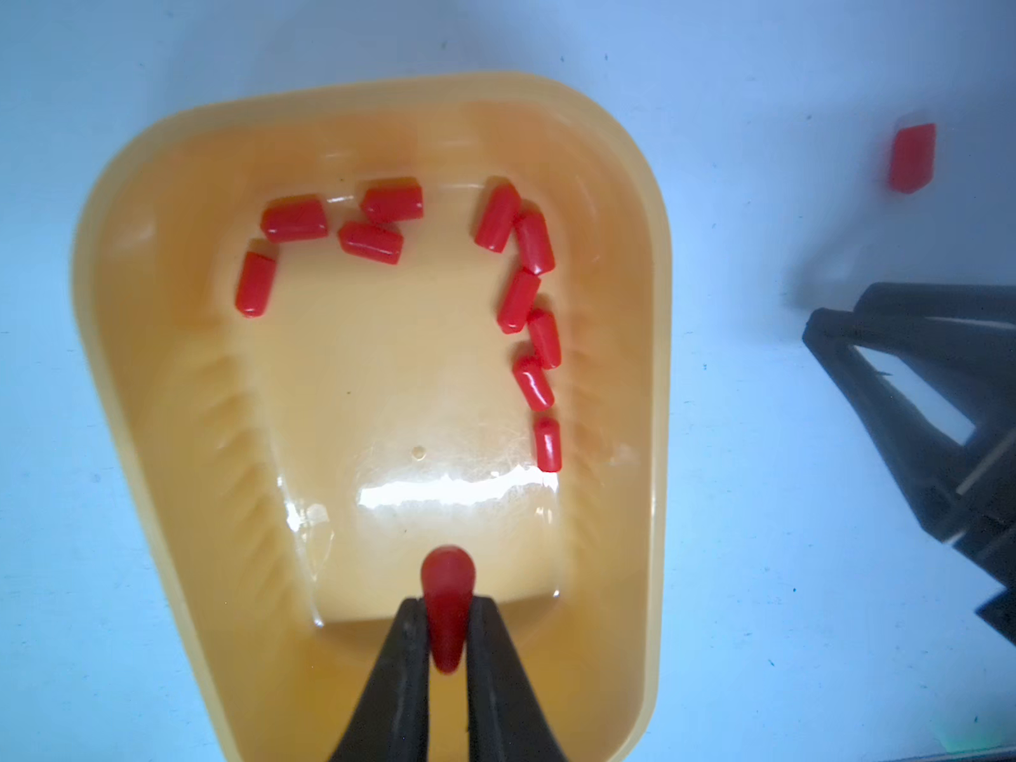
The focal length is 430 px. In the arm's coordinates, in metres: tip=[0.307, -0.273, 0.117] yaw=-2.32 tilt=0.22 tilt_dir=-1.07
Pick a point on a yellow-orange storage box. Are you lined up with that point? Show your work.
Yellow-orange storage box: at (158, 409)
Spot straight below the gripper: (451, 617)
Error right in the image ≈ -0.089 m
Error up in the image ≈ 0.029 m
Image right, in the arm's axes = (cos(yaw), sin(yaw)) = (cos(-2.32), sin(-2.32)) = (-0.681, -0.732)
Image up, in the arm's axes = (-sin(yaw), cos(yaw)) = (0.732, -0.681)
Move = error right × image right + error up × image up = -0.089 × (-0.681, -0.732) + 0.029 × (0.732, -0.681) = (0.082, 0.045) m
Goal = tip + move = (0.307, -0.273) + (0.082, 0.045) = (0.389, -0.228) m
Distance to move = √(0.082² + 0.045²) = 0.094 m
Lined up (within 0.02 m)? 0.094 ≥ 0.02, so no
